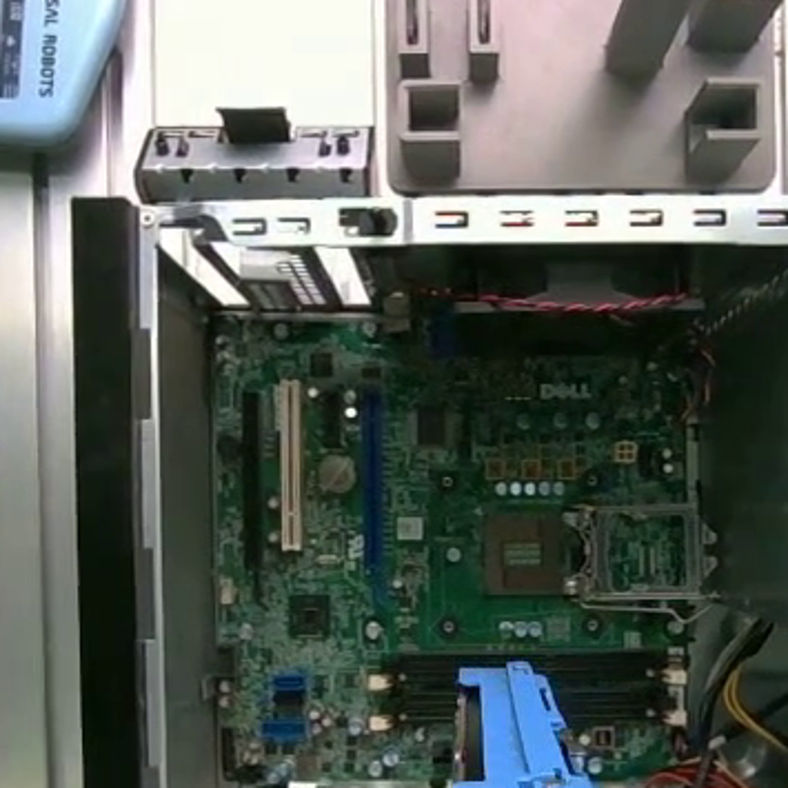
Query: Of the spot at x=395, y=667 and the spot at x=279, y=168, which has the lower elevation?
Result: It's the spot at x=395, y=667.
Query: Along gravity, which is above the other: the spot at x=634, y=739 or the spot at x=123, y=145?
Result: The spot at x=634, y=739 is higher.
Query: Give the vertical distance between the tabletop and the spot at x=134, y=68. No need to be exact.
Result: It's 0 mm up.
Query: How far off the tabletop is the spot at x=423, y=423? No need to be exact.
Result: Its height is 21 mm.
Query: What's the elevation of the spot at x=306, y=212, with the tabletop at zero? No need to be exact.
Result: It's 175 mm up.
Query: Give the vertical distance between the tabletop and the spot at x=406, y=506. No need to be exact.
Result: Its height is 20 mm.
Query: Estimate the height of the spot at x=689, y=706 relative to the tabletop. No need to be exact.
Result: Its height is 18 mm.
